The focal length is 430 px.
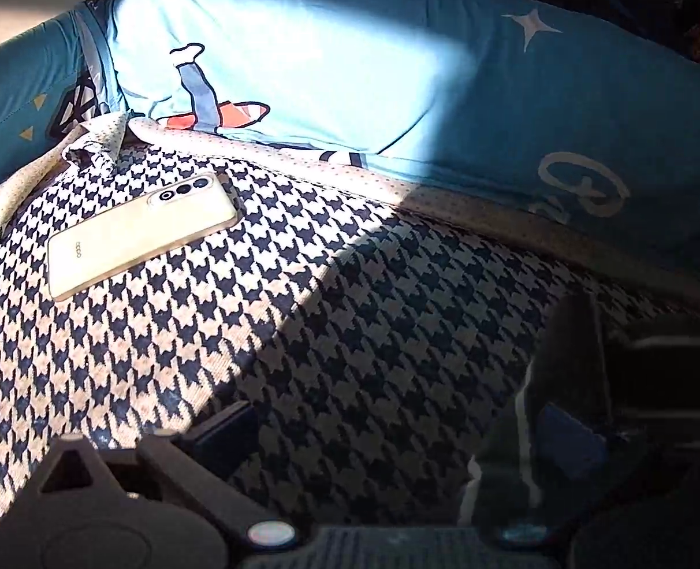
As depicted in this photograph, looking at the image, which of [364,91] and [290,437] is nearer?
[290,437]

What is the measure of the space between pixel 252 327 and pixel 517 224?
0.205 metres

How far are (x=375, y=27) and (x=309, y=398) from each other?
26.9 centimetres

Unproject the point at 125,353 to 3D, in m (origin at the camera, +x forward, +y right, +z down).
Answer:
(0.244, -0.144, 0.041)

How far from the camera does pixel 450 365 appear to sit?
0.242m

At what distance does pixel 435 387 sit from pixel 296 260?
12.7cm

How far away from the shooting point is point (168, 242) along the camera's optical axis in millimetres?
302

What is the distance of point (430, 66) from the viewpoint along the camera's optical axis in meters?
0.289

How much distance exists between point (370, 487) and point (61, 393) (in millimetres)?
199

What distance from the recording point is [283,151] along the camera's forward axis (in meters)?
0.365

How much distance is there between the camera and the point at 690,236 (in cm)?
26.1

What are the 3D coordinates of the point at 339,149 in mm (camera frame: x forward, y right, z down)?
(347, -10, -112)

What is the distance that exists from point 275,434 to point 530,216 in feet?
0.789

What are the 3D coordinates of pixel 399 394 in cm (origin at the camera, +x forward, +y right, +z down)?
(23.1, 2.7, 6.1)

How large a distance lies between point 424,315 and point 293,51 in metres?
0.238

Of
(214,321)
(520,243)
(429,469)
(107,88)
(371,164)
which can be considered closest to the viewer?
(429,469)

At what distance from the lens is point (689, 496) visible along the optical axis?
0.173ft

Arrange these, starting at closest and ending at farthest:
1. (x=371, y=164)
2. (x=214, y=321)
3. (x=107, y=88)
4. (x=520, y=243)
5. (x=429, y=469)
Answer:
(x=429, y=469) < (x=214, y=321) < (x=520, y=243) < (x=371, y=164) < (x=107, y=88)

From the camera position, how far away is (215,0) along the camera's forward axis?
0.310 meters

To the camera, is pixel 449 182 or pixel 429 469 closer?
pixel 429 469

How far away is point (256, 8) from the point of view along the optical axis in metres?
0.305

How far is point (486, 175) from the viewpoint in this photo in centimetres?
31.2

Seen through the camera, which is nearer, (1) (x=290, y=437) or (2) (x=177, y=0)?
(1) (x=290, y=437)
